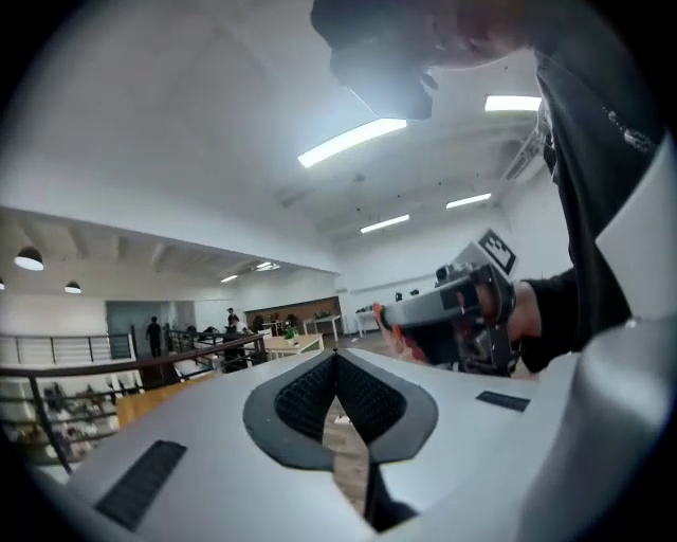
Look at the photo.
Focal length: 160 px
The z-distance from the camera to the point at (x=346, y=323) is 481 cm.
The depth of the point at (x=255, y=182) is 216 cm.
Relative to the camera, the point at (x=263, y=308) sits at a depth of 584 cm.
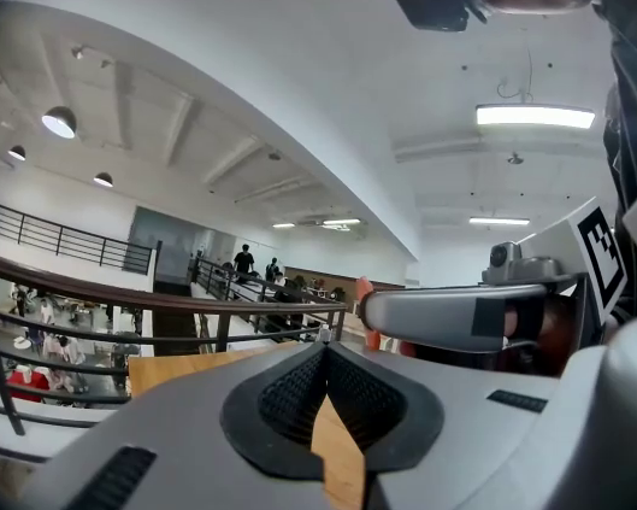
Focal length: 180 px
The z-distance from the camera to the point at (x=371, y=276) is 505 cm.
The depth of the point at (x=477, y=253) is 347 cm.
Relative to the camera, the point at (x=475, y=127) sits at a depth of 159 cm.
